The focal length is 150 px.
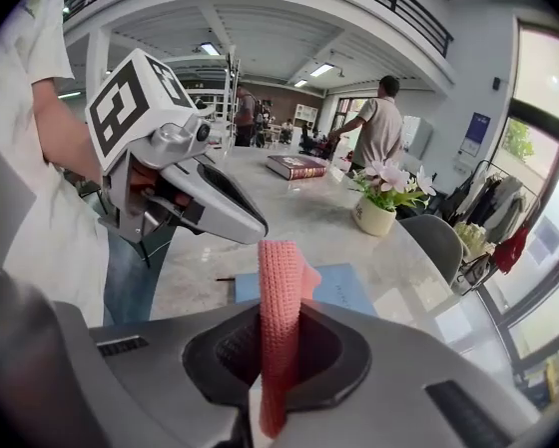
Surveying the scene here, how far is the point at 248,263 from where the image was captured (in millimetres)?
248

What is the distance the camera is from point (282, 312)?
7.0 centimetres

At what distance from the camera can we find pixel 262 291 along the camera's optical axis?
0.076 metres

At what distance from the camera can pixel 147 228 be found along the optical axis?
124 millimetres

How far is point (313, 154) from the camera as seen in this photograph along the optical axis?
16.709 ft

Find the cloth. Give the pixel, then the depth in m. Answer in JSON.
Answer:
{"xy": [280, 299], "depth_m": 0.072}

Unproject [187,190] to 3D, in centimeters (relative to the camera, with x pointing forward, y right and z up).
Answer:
(10.3, -7.0, 2.5)

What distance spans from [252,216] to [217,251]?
0.151 m

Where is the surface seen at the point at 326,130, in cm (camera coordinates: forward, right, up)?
(505.8, 180.5, 358.8)

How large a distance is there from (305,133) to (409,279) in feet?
19.020

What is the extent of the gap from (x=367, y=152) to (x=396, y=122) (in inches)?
16.40

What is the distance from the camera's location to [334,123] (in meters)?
4.743

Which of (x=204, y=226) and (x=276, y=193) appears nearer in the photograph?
(x=204, y=226)

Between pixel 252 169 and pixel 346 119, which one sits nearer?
pixel 252 169

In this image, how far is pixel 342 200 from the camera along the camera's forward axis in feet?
1.669

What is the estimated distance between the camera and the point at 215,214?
116 mm

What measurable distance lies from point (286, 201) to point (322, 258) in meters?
0.206

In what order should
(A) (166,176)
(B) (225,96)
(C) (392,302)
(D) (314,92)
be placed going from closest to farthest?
(A) (166,176) → (C) (392,302) → (B) (225,96) → (D) (314,92)
